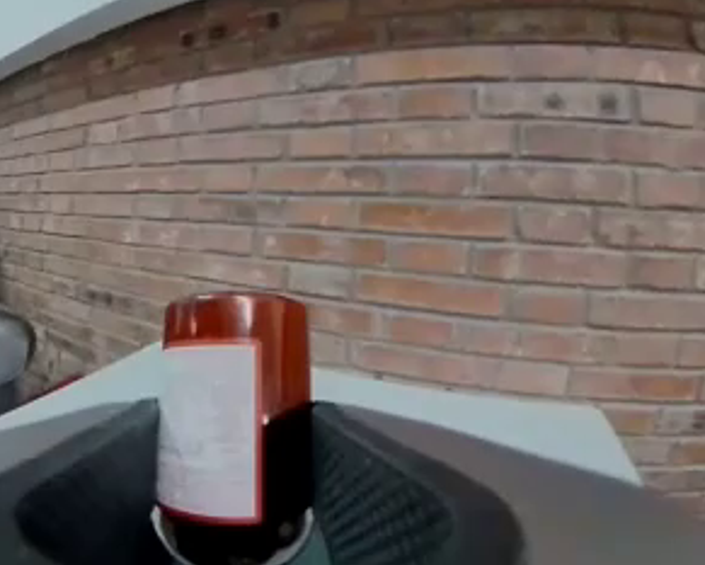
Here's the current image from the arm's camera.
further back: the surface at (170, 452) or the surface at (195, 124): the surface at (195, 124)
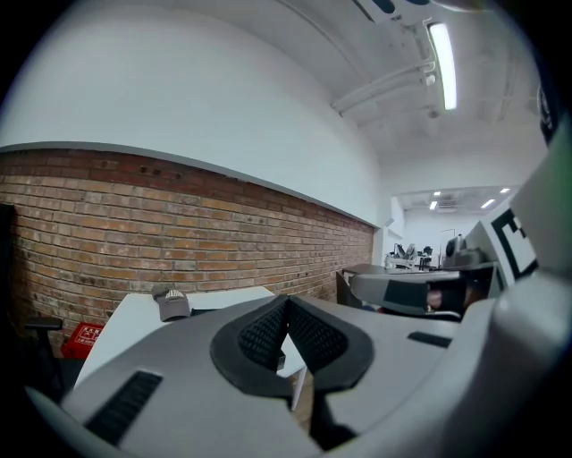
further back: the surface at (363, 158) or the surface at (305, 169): the surface at (363, 158)
